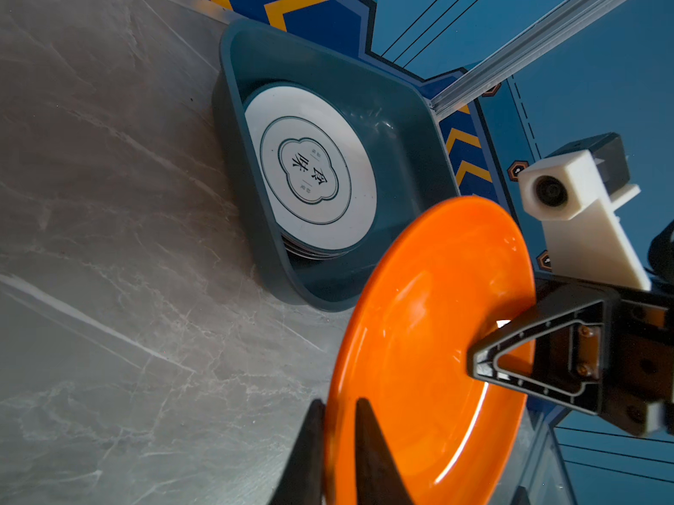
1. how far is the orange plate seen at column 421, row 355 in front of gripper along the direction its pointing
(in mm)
37 millimetres
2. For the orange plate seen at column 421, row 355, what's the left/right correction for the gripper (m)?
right by 0.038 metres
